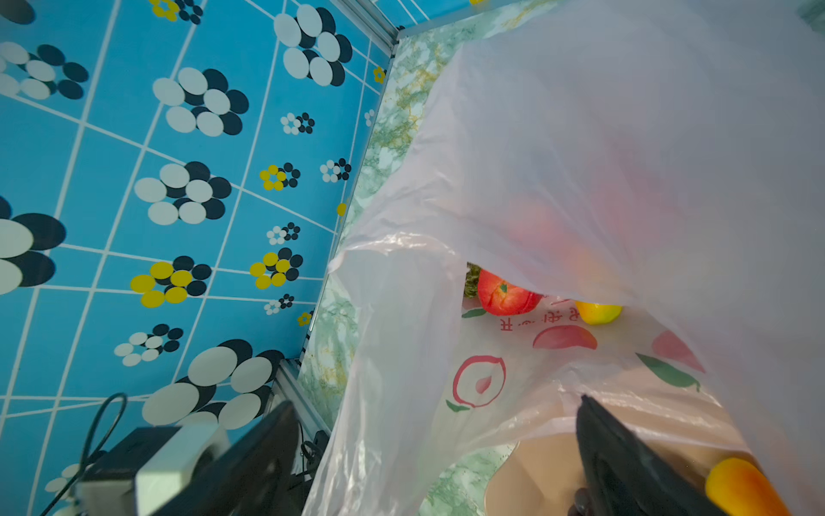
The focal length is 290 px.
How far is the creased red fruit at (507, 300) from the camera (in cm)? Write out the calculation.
Actual span ≈ 5.6 cm
Edge pixels: (478, 287), (530, 310)
Span in the image = sqrt((530 - 478)^2 + (310 - 287)^2) = 57 px
Depth = focal length * actual span / span in the image = 290 * 5.6 / 57 = 28.5 cm
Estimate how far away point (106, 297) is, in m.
0.44
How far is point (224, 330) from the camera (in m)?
0.57
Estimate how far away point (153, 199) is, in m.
0.45
